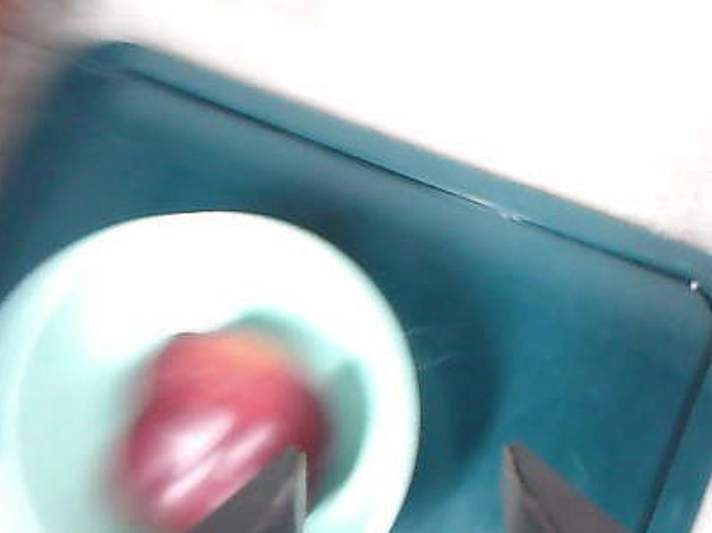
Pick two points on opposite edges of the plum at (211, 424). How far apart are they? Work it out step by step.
Physical span: about 6.0 cm
Opposite edges: (117, 452), (313, 394)
Span in pixels = sqrt((313 - 117)^2 + (452 - 394)^2) = 204 px
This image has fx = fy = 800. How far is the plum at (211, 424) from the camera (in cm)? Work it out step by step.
Distance = focal length * physical span / span in pixels = 800 * 6.0 / 204 = 23.5 cm
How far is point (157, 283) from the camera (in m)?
0.248
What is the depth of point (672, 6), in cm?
27.7
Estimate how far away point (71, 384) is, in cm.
24.4
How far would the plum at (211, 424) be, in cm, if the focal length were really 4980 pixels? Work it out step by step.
Distance = focal length * physical span / span in pixels = 4980 * 6.0 / 204 = 146.5 cm
